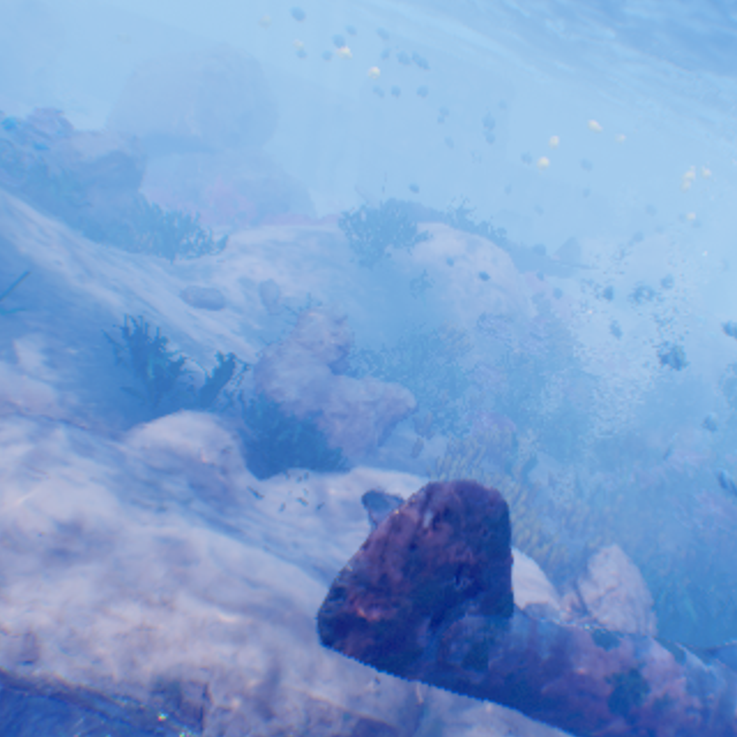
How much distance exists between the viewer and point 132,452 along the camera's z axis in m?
10.8

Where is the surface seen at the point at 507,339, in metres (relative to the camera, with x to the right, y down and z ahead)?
(4.32, -0.90, 21.98)

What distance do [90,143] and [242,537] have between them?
14752mm

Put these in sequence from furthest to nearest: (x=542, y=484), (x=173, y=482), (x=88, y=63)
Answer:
(x=88, y=63)
(x=542, y=484)
(x=173, y=482)

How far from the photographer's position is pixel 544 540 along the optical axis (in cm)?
1261

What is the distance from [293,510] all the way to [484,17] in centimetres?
3532

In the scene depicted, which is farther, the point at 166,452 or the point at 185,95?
the point at 185,95

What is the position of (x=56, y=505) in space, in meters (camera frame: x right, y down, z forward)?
(-3.48, 1.54, 8.94)

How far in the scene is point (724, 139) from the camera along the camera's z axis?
43.0 meters

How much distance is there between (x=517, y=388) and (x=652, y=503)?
6.03 m

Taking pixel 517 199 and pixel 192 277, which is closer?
pixel 192 277

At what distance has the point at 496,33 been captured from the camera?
4211 centimetres

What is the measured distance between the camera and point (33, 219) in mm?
14511

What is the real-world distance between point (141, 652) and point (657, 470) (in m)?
14.3

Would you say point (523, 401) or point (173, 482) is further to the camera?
point (523, 401)

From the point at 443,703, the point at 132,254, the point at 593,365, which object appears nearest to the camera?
the point at 443,703

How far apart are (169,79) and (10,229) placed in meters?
19.8

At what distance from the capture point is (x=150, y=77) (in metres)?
31.5

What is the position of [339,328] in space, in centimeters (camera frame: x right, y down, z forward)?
(-50, -84, 1514)

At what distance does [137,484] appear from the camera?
32.1 ft

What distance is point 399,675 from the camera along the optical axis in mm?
8418

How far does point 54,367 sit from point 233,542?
14.7ft

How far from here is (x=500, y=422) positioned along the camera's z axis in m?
17.1
